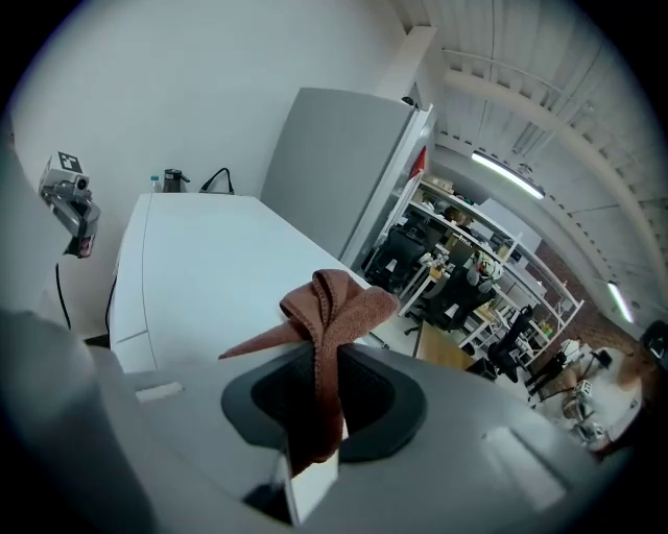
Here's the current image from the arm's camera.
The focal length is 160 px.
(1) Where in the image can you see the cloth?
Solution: (329, 323)
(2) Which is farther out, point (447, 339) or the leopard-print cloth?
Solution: no leopard-print cloth visible
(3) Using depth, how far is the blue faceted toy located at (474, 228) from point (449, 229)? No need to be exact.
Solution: blue faceted toy not visible
